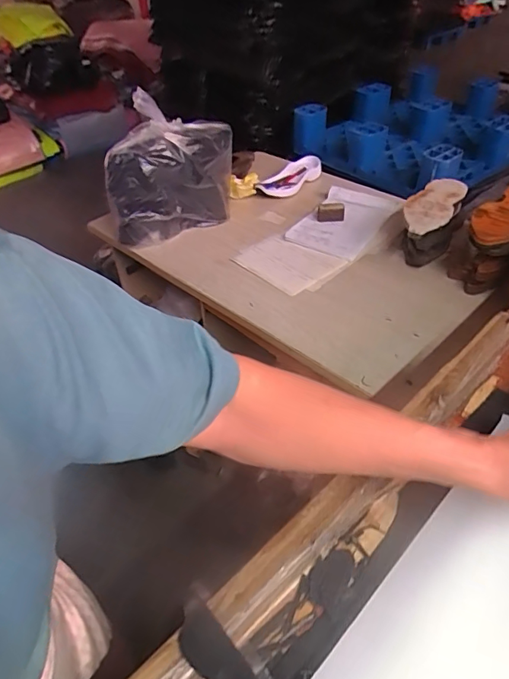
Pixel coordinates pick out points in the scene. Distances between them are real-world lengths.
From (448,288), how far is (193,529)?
0.971m

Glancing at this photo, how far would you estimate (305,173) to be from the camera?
1.392 metres

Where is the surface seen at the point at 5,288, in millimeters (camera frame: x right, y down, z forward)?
(-122, -25, 230)

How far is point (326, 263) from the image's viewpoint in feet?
3.590

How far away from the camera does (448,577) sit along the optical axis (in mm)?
390

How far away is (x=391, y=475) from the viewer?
38.2 cm

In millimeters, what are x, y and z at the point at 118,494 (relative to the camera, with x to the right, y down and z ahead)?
(-415, 474, 1439)

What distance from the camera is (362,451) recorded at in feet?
1.208

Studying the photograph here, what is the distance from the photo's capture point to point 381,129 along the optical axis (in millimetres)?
1470

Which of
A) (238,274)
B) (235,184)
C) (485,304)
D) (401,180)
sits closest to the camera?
(485,304)

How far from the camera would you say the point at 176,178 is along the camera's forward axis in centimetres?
108.2

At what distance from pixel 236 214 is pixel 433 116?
0.919 meters

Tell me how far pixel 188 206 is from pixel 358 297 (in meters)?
0.471

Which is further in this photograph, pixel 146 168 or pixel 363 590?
pixel 146 168

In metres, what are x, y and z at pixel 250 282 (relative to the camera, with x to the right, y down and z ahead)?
(-0.009, -0.128, 1.059)

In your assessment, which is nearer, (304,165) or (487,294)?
(487,294)

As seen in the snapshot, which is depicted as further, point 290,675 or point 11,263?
point 290,675

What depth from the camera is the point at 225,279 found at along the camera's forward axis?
107.8 centimetres

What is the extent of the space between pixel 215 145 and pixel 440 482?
95.2cm

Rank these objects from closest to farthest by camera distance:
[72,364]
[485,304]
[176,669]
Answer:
[72,364]
[176,669]
[485,304]

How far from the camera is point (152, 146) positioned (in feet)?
3.368

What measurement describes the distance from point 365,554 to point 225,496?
1.047 metres

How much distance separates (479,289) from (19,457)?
3.124ft
